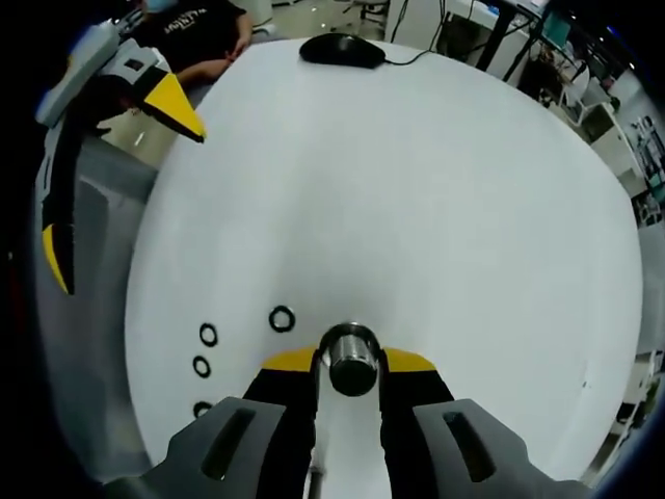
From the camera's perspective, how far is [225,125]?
0.581ft

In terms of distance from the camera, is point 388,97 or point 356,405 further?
point 388,97

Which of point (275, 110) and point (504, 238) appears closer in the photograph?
point (504, 238)

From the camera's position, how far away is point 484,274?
0.145 metres

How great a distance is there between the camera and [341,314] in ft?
0.461

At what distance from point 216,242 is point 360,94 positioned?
0.196 m

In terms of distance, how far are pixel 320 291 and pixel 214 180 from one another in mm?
133

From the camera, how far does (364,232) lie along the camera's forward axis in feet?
0.497

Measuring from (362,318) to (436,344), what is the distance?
0.058 metres

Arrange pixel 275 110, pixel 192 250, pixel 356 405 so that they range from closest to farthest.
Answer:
pixel 356 405 → pixel 192 250 → pixel 275 110

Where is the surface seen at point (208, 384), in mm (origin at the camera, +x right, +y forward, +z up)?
(-104, 128, -102)

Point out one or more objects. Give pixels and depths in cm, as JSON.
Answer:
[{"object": "large upright bolt", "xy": [352, 360], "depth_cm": 7.5}]

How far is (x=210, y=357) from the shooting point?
0.133 metres

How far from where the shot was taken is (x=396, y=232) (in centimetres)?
15.1

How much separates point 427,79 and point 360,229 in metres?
0.222

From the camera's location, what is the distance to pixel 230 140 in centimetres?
17.2

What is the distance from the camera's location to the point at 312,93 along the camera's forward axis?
0.601ft

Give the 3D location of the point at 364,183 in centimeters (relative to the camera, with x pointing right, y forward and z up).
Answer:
(1.8, 15.9, 5.3)
